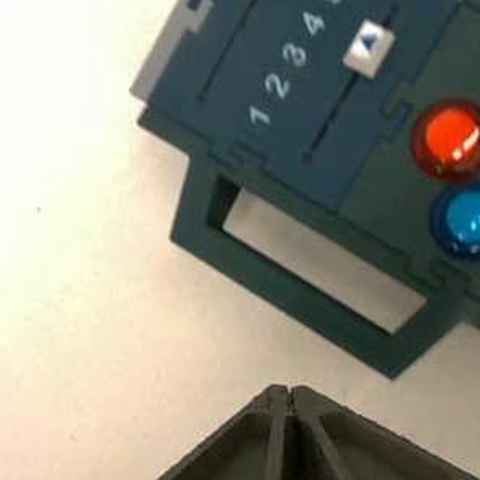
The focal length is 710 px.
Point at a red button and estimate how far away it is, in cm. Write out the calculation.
Position in the image: (451, 139)
Edge pixels: (452, 100), (452, 180)
Size in pixels = 180 - 100 = 80 px
Actual size ≈ 3.2 cm
Depth = focal length · actual size / size in pixels = 710 · 3.2 / 80 = 28.4 cm
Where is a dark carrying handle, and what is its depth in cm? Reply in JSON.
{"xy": [387, 350], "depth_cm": 29.7}
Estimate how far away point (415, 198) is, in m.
0.29
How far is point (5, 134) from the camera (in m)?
0.44
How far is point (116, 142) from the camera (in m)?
0.42
